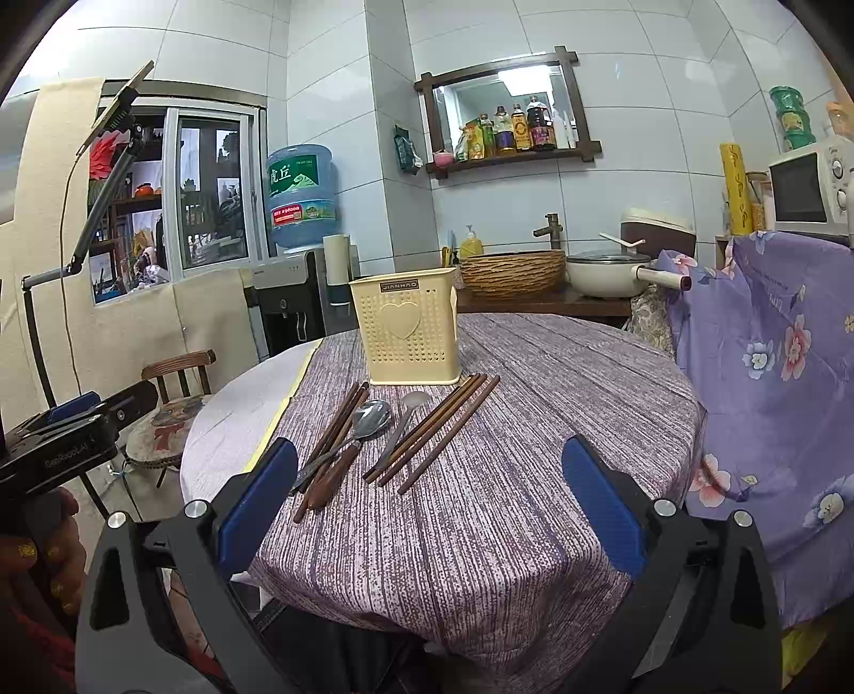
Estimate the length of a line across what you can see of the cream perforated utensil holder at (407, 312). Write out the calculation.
Physical span ≈ 13.5 cm
Edge pixels: (360, 331), (456, 325)
Span in the image = √((456 − 360)² + (331 − 325)²) = 96 px
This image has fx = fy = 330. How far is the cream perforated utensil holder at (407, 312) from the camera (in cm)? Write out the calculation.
Distance = focal length × physical span / span in the image = 330 × 13.5 / 96 = 46.4 cm
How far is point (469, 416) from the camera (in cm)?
35.7
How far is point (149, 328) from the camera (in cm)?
76.5
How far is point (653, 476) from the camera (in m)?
0.205
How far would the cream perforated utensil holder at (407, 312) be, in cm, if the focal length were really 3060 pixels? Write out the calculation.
Distance = focal length × physical span / span in the image = 3060 × 13.5 / 96 = 430.3 cm
